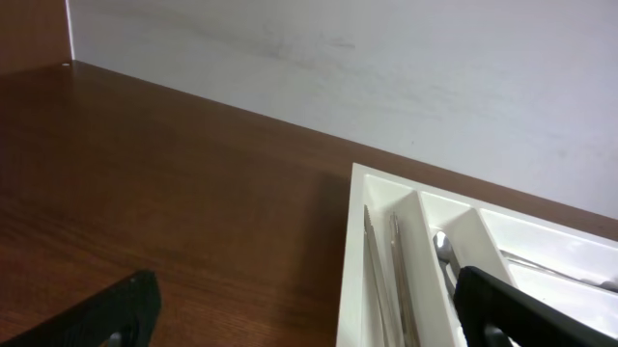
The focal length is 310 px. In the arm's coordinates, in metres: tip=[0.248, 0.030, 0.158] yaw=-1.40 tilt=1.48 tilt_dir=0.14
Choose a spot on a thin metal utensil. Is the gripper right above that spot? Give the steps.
Thin metal utensil: pixel (407, 309)
Spot straight below the gripper: below the picture
Offset right in the picture ≈ 0.144 m
Offset up in the picture ≈ 0.130 m
Picture right, in the arm's axes = (cos(yaw), sin(yaw)) = (cos(-1.40), sin(-1.40)) = (0.170, -0.985)
Picture up, in the arm's axes = (-sin(yaw), cos(yaw)) = (0.985, 0.170)
Move = offset right × picture right + offset up × picture up = 0.144 × (0.170, -0.985) + 0.130 × (0.985, 0.170) = (0.153, -0.120) m
Target = tip + move = (0.248, 0.030) + (0.153, -0.120) = (0.401, -0.090) m
Distance to move = √(0.153² + (-0.120)²) = 0.194 m
Lined up (within 0.02 m)? 0.194 ≥ 0.02, so no
